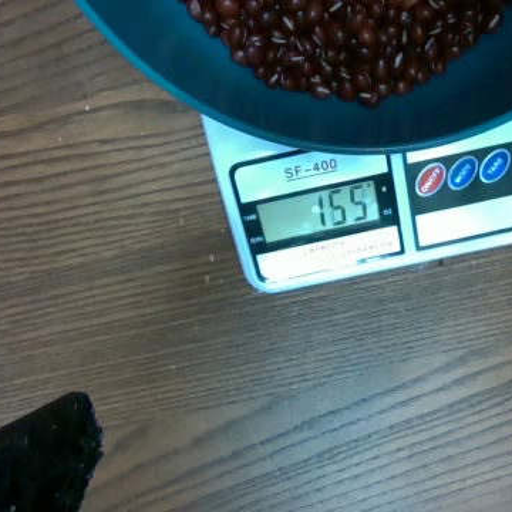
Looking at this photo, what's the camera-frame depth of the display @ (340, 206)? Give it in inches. 8.1 inches
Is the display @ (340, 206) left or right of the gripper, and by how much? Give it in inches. 0.3 inches right
